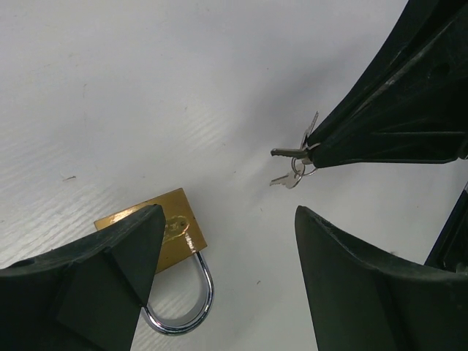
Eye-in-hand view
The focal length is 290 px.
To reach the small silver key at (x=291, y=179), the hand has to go right.
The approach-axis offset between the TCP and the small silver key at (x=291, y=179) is 4 centimetres.
